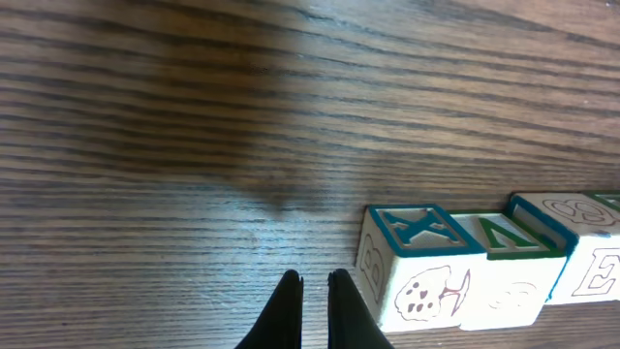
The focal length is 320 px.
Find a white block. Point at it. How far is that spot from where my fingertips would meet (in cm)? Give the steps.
Where the fingertips would meet: at (308, 286), depth ≈ 9.5 cm
White block: at (567, 216), depth ≈ 10.9 cm
Ahead = object depth - fingertip depth = 10.9 - 9.5 = 1.4 cm
Right of the fingertips ≈ 9.0 cm
Down from the fingertips ≈ -1.9 cm
Distance = √(ahead² + right² + down²) = √(1.4² + 9.0² + (-1.9)²) = 9.3 cm
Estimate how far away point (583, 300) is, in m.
0.110
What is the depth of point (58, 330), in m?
0.116
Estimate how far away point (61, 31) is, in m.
0.078
